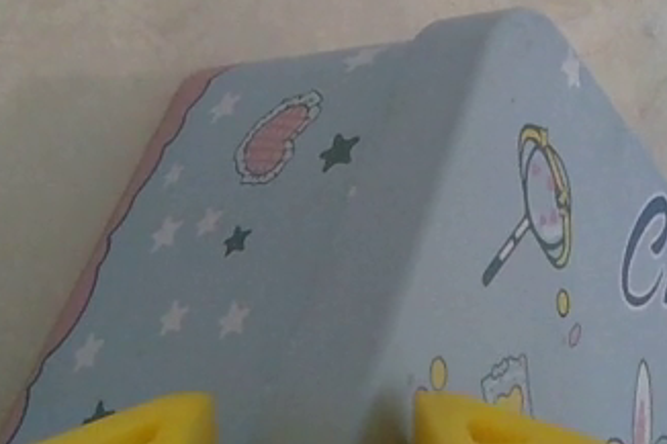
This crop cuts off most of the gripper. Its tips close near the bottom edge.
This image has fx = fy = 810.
How far does the TCP still need to travel forward to reach the level of the tin seen at (440,211)?
About 0.016 metres, forward only.
How far laterally do the gripper fingers have to travel to be aligned with the tin seen at (440,211)?
Roughly 0.016 metres right.
In the end effector frame, what up/down move lines me up with the tin seen at (440,211)?
Roughly 0.020 metres up.
